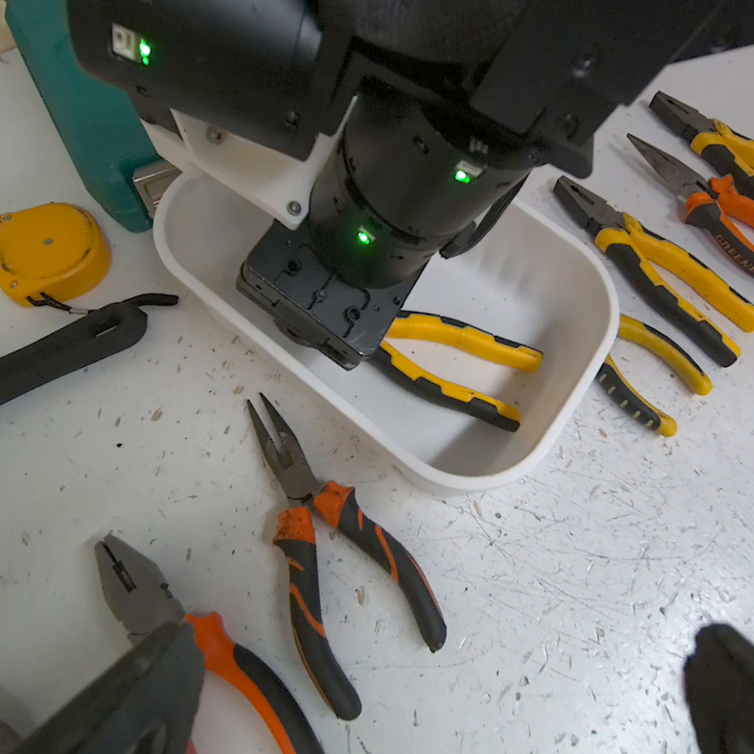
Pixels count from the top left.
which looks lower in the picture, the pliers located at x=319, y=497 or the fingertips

The fingertips are lower in the picture.

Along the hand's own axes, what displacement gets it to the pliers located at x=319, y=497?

It's 6.7 centimetres left, 9.5 centimetres down and 14.7 centimetres forward in the gripper's frame.

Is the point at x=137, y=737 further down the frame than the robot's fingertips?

Yes.

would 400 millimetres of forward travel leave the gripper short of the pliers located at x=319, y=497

No.

